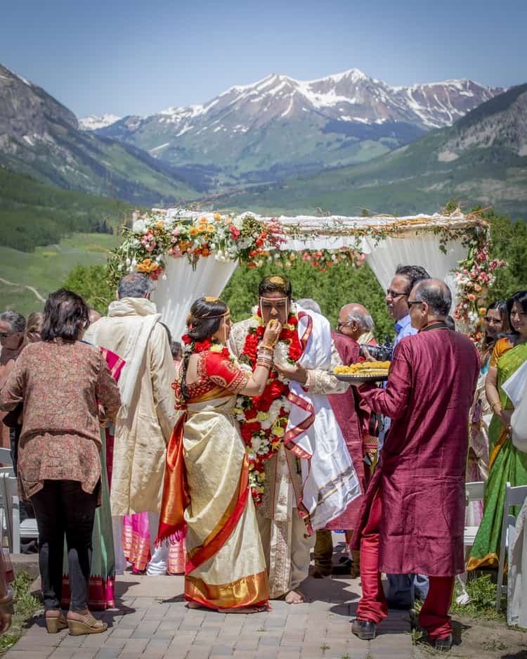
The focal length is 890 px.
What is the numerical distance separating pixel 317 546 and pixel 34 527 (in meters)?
1.91

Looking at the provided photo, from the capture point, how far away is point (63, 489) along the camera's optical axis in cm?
448

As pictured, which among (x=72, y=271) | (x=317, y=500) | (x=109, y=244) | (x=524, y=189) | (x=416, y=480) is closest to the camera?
(x=416, y=480)

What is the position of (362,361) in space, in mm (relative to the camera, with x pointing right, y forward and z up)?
(669, 6000, -214)

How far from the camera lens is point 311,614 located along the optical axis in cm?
504

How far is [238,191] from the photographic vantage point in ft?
41.1

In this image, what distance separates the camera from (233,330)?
5.47 m

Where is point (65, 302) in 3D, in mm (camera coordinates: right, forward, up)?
(-1014, 4539, 137)

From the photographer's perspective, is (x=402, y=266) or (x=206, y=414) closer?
(x=206, y=414)

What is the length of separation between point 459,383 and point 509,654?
1.40m

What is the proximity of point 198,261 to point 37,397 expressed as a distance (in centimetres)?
652

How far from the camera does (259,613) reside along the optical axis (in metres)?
5.03

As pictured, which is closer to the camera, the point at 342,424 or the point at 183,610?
the point at 183,610

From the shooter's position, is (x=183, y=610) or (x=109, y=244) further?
(x=109, y=244)

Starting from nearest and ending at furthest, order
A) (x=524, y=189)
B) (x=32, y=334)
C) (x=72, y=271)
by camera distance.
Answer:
(x=32, y=334)
(x=72, y=271)
(x=524, y=189)

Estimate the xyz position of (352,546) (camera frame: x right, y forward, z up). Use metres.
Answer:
(0.47, 4.66, -1.14)

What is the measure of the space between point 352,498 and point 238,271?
18518 millimetres

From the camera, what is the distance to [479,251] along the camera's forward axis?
13.2 meters

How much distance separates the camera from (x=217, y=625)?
482 cm

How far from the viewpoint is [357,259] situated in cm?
1244

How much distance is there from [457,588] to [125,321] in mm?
2716

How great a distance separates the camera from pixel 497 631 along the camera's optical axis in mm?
4805

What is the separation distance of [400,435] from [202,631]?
1517 millimetres
